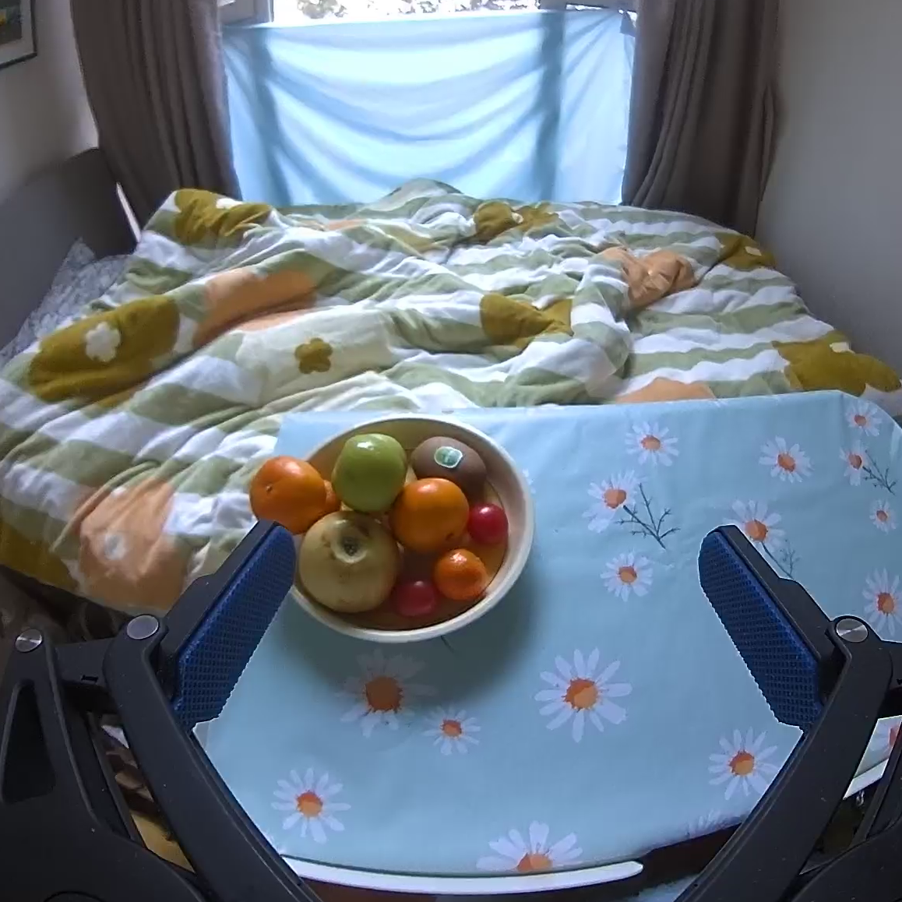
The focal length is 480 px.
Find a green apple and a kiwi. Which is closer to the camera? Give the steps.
Green apple: pixel (370, 472), depth ≈ 31.0 cm
Kiwi: pixel (450, 461), depth ≈ 36.6 cm
Depths: 31.0 < 36.6
Closer: green apple
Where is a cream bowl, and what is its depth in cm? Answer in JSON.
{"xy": [516, 535], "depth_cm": 34.3}
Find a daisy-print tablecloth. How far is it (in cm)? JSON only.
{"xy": [659, 613], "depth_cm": 31.5}
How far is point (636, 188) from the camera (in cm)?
144.3
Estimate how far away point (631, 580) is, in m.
0.34
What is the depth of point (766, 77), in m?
1.05
